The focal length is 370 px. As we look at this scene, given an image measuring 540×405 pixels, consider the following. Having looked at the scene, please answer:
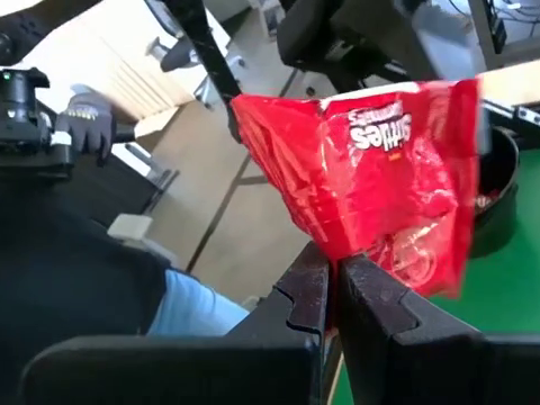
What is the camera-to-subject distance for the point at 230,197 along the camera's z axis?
103.44 inches

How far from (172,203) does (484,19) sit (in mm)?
2511

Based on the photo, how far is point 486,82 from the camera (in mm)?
592

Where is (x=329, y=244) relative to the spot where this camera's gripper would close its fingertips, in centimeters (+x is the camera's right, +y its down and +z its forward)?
(-0.4, -0.7, -1.4)

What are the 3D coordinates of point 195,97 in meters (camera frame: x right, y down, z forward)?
(-0.867, -1.236, 4.381)

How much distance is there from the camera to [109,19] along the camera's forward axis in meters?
3.851

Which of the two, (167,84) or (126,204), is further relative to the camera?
(167,84)

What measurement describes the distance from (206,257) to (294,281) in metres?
2.317

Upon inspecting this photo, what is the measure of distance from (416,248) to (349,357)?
43 mm

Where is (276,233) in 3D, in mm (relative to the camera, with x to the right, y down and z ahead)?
(40, 173, 2069)

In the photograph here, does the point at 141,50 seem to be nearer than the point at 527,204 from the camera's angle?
No

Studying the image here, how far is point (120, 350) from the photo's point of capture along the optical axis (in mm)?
36

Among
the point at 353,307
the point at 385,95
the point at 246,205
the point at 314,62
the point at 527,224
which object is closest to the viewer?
the point at 353,307

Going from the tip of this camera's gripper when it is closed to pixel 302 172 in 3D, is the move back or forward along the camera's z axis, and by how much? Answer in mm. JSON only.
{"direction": "back", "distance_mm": 18}

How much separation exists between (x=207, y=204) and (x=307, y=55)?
8.584ft

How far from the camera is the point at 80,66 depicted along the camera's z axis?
13.246 feet

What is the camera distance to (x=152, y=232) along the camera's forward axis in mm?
2998

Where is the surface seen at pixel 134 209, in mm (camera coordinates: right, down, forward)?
(-1080, 58, 3044)

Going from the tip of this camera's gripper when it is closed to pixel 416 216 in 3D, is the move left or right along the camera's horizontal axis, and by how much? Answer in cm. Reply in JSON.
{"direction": "right", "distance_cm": 2.5}

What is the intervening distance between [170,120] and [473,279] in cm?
440.9

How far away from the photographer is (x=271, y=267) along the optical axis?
1.918 m

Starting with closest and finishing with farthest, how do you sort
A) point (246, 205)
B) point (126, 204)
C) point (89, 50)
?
point (246, 205) < point (126, 204) < point (89, 50)

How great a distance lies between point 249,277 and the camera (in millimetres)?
1972

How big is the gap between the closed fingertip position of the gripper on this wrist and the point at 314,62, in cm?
12.4

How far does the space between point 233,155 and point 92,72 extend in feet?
7.261

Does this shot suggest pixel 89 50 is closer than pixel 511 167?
No

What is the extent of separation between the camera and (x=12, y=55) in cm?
46.9
